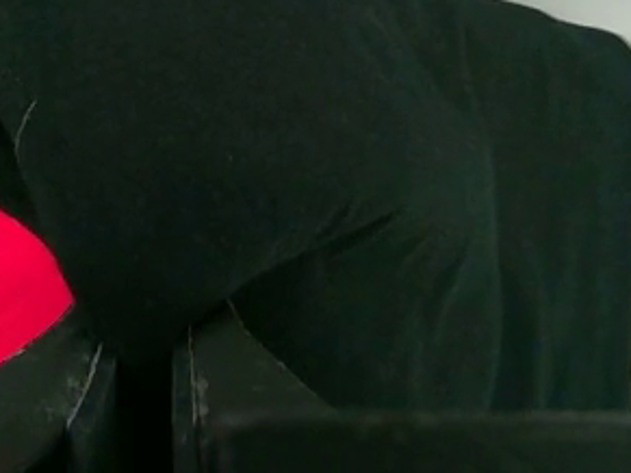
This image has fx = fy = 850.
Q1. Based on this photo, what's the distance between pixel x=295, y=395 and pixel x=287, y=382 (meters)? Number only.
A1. 0.004

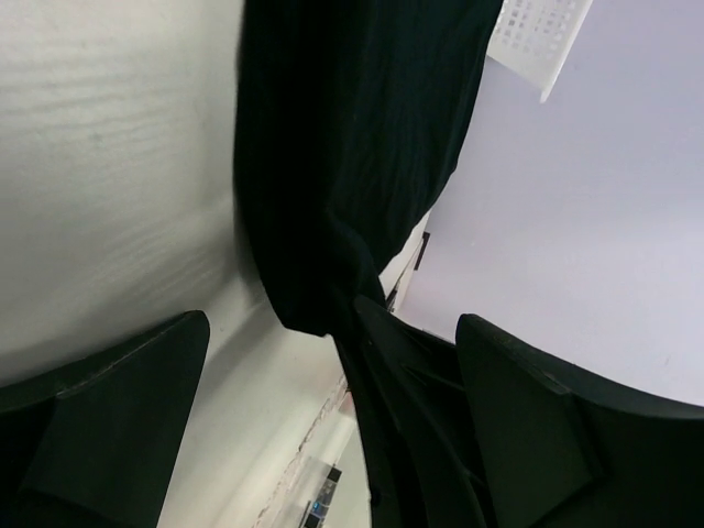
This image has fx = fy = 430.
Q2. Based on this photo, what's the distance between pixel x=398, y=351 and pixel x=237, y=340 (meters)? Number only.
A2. 0.072

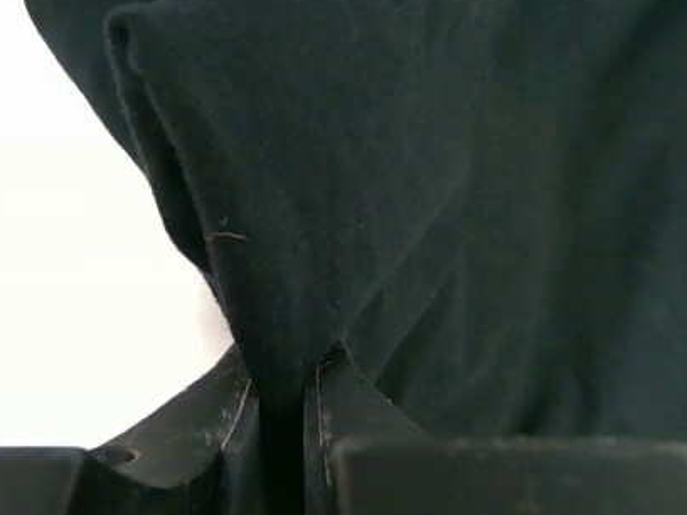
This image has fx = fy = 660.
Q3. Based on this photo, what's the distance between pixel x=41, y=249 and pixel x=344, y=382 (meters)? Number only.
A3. 0.141

